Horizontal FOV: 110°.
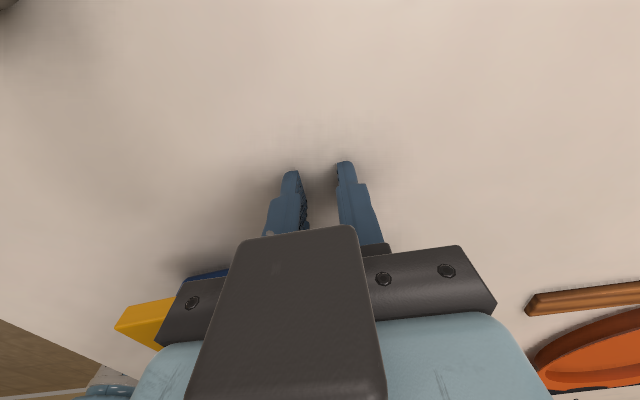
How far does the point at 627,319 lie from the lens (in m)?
0.292

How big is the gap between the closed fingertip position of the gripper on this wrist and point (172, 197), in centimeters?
10.7

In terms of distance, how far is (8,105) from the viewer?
0.121 m

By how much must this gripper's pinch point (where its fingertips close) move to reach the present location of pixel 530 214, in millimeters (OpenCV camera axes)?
(171, 24, 26)

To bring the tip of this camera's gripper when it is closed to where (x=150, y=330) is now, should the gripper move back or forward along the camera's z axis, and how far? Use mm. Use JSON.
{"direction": "back", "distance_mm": 19}

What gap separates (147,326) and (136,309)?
1.6 centimetres

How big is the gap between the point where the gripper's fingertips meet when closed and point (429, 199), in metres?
0.084

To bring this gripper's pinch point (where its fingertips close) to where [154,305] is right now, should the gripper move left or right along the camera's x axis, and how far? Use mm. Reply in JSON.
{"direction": "left", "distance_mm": 104}

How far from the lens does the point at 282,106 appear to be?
12.6cm

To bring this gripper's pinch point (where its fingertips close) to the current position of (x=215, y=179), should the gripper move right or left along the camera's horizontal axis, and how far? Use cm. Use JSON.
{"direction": "left", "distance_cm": 7.2}

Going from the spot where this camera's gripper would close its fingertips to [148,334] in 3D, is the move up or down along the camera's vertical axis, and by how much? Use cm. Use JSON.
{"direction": "down", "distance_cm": 9.7}

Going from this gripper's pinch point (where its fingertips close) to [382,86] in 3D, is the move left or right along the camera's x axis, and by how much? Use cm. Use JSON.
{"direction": "right", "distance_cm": 3.3}

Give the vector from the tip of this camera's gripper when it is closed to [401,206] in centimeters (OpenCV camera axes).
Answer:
(6.2, 1.7, 1.6)

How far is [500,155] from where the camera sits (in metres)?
0.150

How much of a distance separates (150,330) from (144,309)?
0.013 metres

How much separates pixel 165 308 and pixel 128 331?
2.9cm

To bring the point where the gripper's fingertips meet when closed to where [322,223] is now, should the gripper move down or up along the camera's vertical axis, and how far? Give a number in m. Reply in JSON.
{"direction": "down", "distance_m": 0.031}

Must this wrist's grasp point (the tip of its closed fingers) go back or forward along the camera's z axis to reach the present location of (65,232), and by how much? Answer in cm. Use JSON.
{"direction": "forward", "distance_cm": 2.0}

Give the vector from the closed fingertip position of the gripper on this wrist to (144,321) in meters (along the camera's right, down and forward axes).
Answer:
(-0.105, 0.084, -0.024)

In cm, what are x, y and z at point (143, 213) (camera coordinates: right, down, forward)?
(-13.3, 1.0, 16.9)
